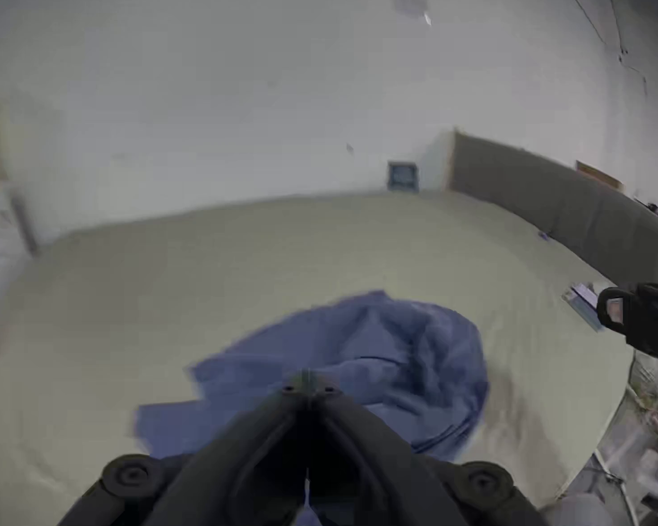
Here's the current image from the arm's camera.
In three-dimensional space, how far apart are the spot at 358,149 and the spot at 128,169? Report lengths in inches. ~38.8 in
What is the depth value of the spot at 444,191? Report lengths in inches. ~48.1 in
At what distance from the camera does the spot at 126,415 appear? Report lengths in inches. ~8.9 in
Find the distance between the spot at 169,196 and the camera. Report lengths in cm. ~87.7 cm
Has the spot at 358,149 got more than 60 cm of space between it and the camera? yes
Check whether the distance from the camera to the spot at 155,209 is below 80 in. yes
